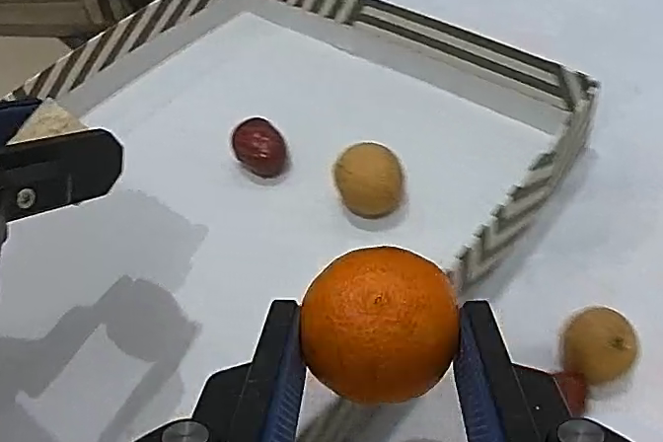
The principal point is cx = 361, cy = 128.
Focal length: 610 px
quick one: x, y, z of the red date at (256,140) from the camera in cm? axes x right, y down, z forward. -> (-4.7, -1.1, 24.9)
